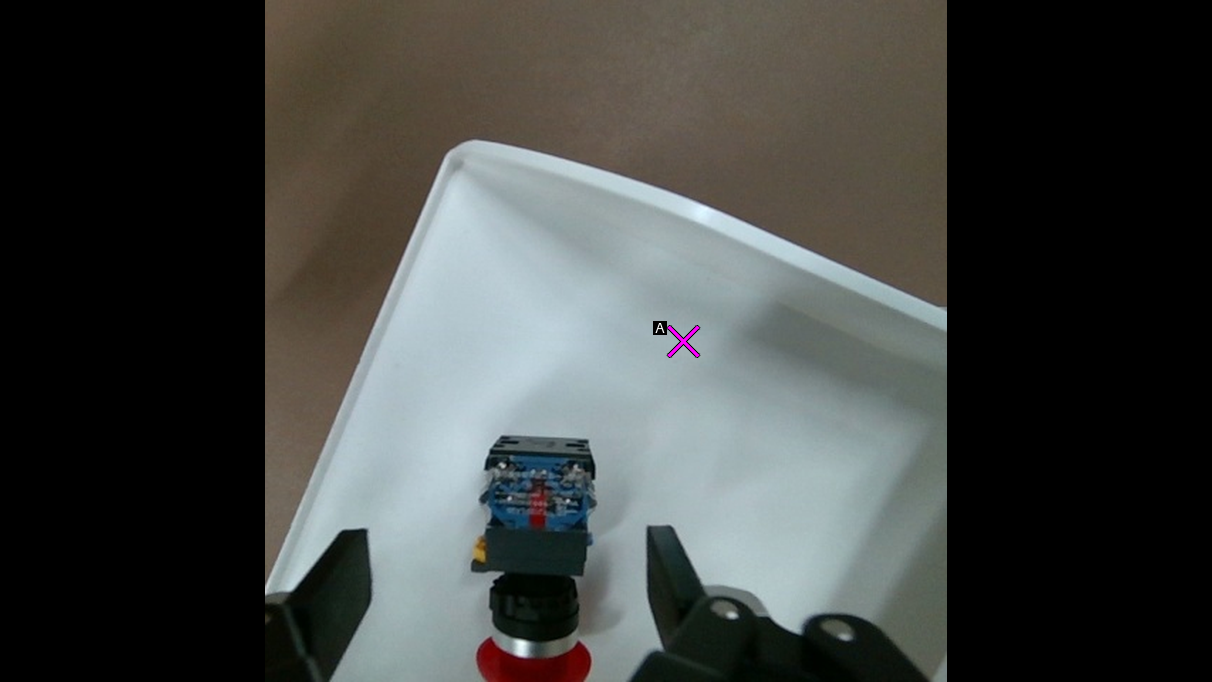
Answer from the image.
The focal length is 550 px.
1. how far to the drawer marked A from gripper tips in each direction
2.5 inches to the right, 2.2 inches up and 1.8 inches forward to reach the drawer marked A.
